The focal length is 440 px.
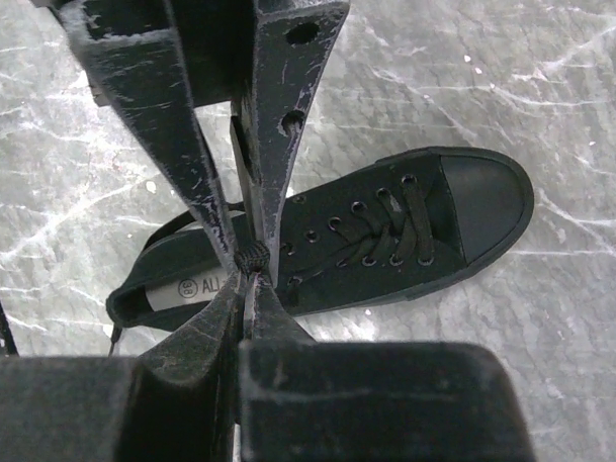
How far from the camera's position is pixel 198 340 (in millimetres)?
87

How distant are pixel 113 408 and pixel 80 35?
3.09 inches

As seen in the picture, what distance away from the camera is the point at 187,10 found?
10.0 cm

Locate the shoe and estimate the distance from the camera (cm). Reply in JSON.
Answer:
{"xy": [399, 231], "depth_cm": 25.4}

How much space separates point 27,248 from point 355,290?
231 millimetres

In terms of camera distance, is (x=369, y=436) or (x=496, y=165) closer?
(x=369, y=436)

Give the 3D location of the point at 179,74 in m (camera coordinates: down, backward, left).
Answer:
(-0.036, -0.098, 0.030)

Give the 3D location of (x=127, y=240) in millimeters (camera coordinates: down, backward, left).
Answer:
(6, -297, 126)

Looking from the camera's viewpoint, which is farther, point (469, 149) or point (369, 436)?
point (469, 149)

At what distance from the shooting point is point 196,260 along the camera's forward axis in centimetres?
24.4

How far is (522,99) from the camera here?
0.298 meters

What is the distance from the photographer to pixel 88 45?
0.082 metres

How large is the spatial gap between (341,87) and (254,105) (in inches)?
7.46

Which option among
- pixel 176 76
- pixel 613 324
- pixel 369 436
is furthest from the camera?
pixel 613 324

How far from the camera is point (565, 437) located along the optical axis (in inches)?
12.36

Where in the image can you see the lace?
(252,256)

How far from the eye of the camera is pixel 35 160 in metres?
0.292

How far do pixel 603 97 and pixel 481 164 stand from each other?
0.112 m

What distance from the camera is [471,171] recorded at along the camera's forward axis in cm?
25.7
